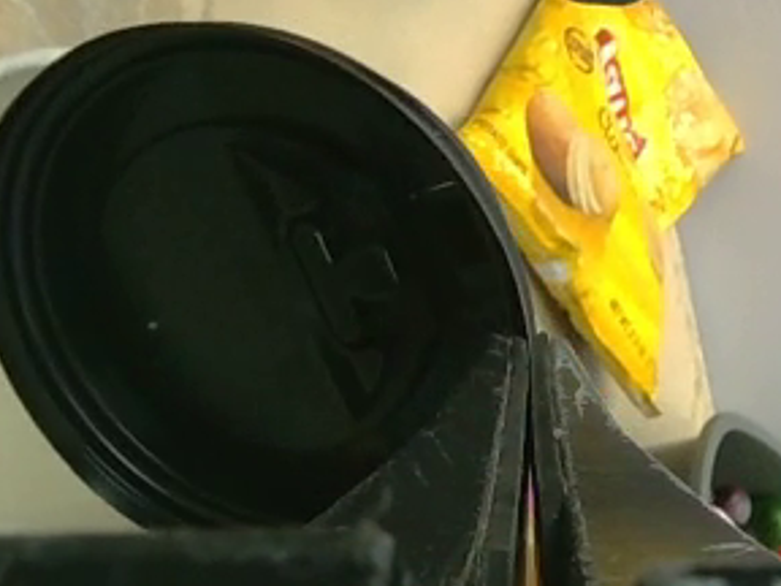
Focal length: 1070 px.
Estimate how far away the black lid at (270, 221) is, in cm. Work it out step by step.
True size ~ 7.5 cm
Endpoints: (30, 411), (420, 104)
Size in pixels = sqrt((420 - 30)**2 + (411 - 104)**2) = 496 px
Depth = focal length * true size / size in pixels = 1070 * 7.5 / 496 = 16.2 cm
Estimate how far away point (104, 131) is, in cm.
15.7
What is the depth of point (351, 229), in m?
0.163
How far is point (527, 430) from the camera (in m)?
0.110
